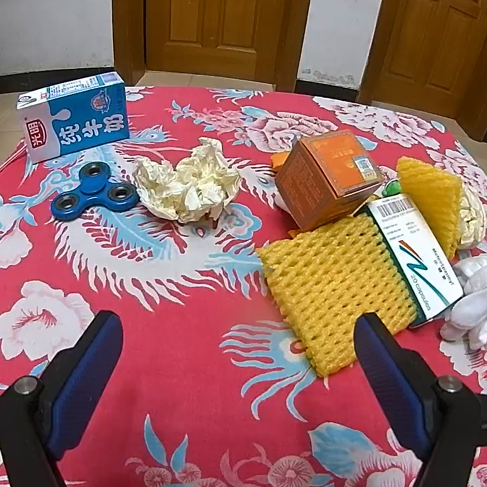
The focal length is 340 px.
Q1. How far does the camera sit from the paper at (x=191, y=191) in inches?
A1. The depth is 8.9 inches.

Q2. Judging from the image, how far is the orange box at (x=328, y=174) from the blue fidget spinner at (x=96, y=189) in inches?
A2. Straight line: 7.0 inches.

Q3. Planning a pinch grasp on the orange box at (x=328, y=174): how wide is it in inches?
A3. Best guess: 2.5 inches.

Q4. The orange box at (x=328, y=174) and the blue fidget spinner: which one is nearer to the camera?
A4. The orange box is nearer.

